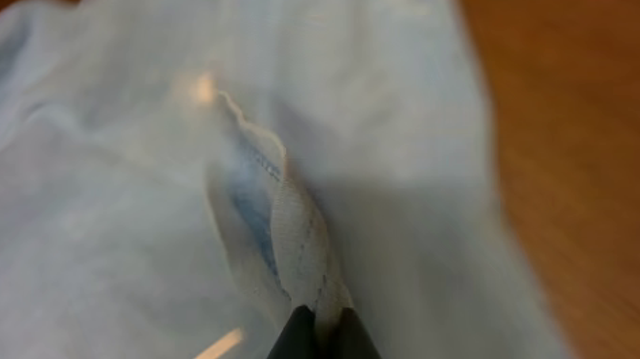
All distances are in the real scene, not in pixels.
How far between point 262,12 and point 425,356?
0.400 ft

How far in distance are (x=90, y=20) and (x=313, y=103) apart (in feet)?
0.27

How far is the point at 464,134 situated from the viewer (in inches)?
5.42

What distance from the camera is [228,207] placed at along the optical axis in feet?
0.44

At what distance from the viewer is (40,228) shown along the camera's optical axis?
5.20 inches

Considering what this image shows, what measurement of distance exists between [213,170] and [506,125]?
9.6 cm

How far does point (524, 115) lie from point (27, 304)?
0.16 metres

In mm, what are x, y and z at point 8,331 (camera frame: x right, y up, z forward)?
(-88, -43, 124)

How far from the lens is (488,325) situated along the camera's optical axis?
12.1 cm

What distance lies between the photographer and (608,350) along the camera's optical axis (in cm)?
12.1

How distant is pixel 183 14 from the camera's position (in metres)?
0.15

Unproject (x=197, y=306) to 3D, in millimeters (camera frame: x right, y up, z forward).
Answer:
(-35, -36, 126)

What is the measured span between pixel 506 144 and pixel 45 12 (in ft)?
0.53

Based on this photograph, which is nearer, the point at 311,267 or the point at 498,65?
the point at 311,267

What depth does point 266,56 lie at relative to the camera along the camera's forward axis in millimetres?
148

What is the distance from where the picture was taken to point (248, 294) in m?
0.13

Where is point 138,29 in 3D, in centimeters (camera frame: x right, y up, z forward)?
(-6.2, 5.2, 14.9)

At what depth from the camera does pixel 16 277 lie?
129mm

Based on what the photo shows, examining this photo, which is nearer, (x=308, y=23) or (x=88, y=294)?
(x=88, y=294)

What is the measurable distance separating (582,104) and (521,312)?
7.3 centimetres

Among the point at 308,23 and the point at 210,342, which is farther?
the point at 308,23
